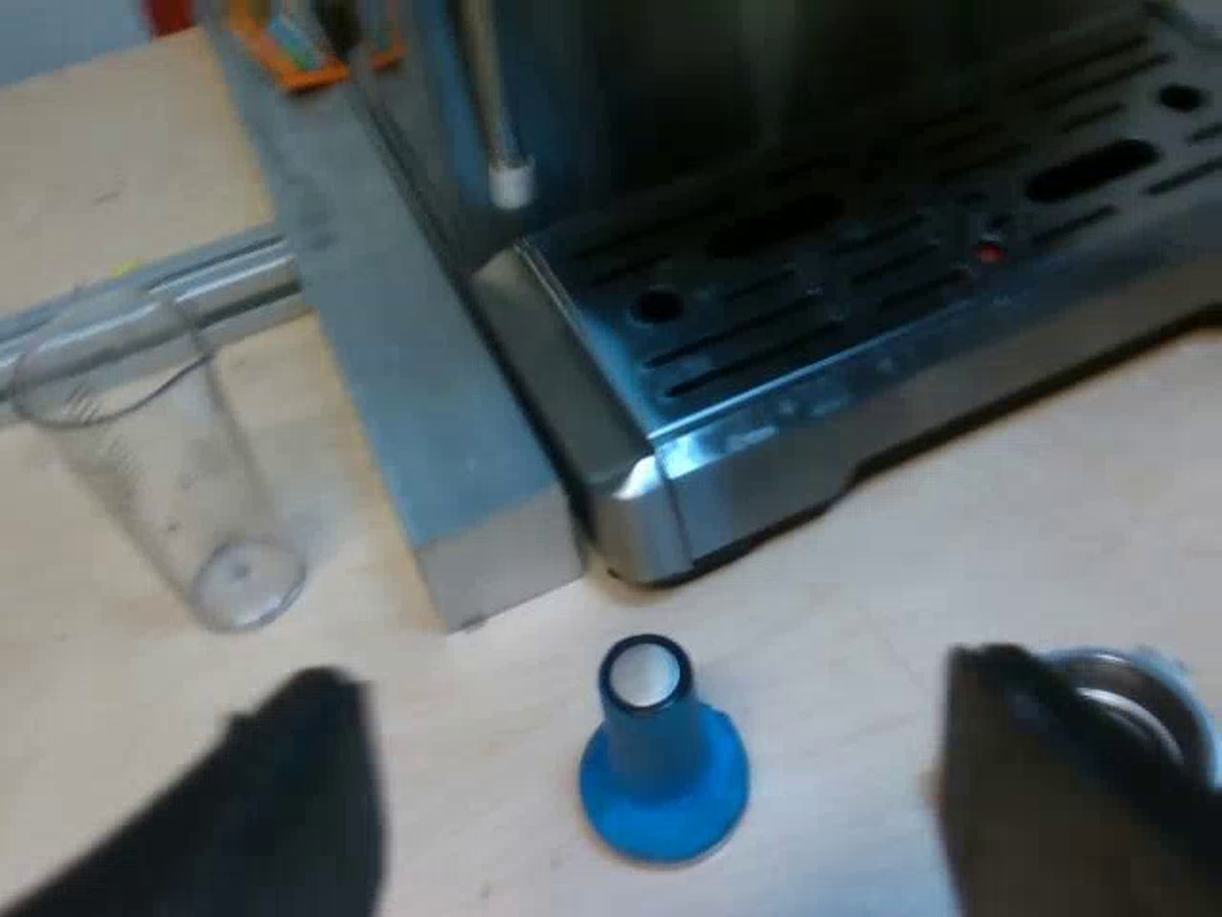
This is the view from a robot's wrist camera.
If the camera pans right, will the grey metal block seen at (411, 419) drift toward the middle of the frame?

no

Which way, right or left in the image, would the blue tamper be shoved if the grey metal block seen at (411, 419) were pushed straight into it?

right

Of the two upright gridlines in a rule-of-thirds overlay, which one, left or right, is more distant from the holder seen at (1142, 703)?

left

